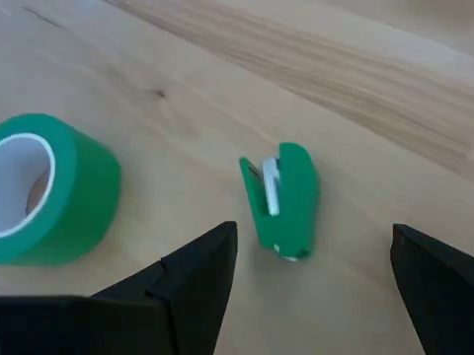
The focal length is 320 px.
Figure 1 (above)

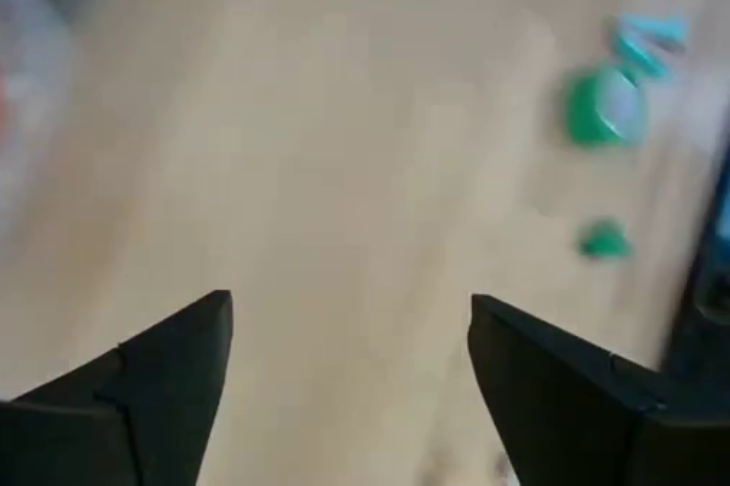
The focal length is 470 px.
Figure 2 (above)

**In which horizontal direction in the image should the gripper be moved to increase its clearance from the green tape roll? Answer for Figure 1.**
right

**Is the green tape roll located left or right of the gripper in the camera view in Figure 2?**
right

